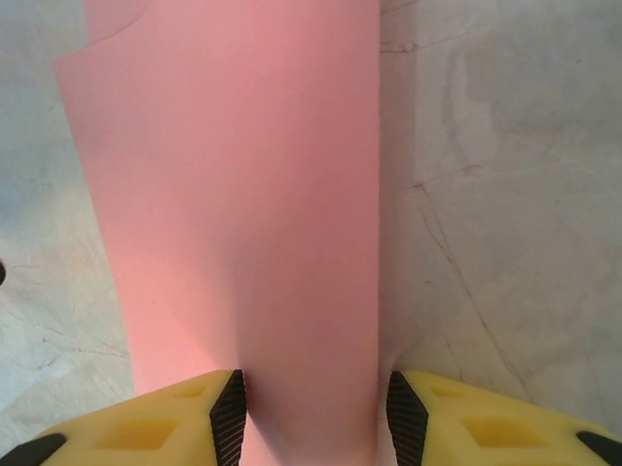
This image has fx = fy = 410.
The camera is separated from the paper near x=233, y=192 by 9 centimetres.
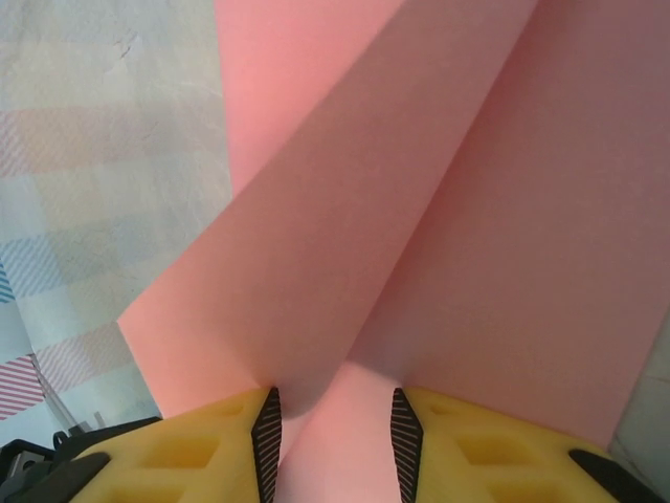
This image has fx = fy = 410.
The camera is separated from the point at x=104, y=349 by 28 centimetres.
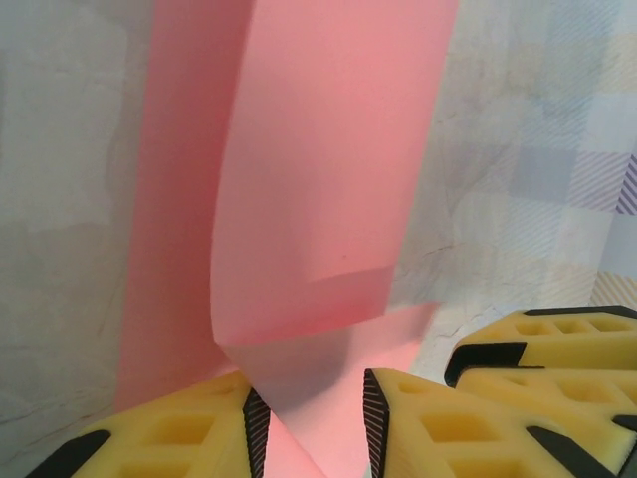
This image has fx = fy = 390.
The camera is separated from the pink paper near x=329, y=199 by 11 centimetres.
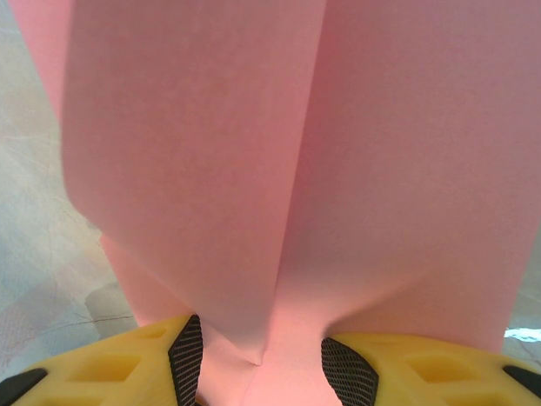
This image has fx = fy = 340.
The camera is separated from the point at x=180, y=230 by 7 centimetres.
